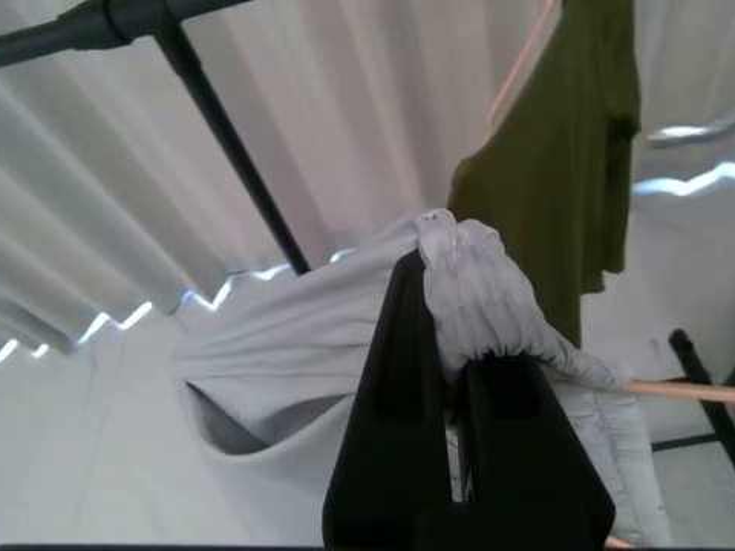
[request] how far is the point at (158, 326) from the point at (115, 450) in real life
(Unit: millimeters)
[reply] About 428 mm
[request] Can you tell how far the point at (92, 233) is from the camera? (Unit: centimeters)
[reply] About 147.0 cm
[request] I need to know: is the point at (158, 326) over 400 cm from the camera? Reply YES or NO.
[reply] NO
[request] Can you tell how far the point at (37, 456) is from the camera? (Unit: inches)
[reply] About 61.5 in
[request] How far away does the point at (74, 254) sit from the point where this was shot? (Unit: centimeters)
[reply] About 153.2 cm
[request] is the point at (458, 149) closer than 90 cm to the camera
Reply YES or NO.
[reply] NO
